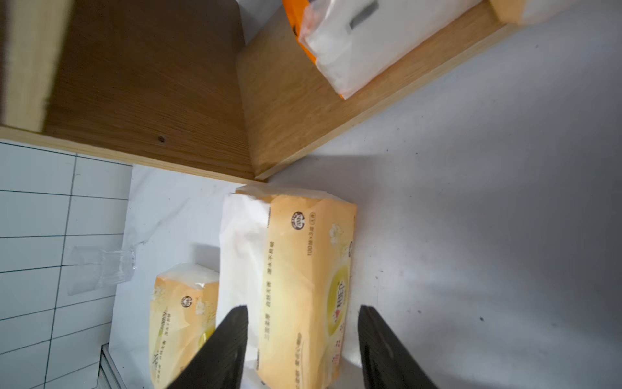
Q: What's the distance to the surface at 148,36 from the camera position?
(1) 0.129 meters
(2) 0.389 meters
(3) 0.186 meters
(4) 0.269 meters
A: 3
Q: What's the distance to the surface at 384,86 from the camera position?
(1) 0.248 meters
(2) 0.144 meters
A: 2
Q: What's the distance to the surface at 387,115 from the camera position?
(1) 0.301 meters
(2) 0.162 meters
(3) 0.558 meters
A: 2
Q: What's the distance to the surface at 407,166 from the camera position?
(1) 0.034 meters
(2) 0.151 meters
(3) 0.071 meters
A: 2
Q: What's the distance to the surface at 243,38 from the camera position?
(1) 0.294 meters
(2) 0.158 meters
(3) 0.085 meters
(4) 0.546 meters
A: 1
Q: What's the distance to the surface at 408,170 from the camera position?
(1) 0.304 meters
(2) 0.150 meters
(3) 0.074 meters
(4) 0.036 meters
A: 2
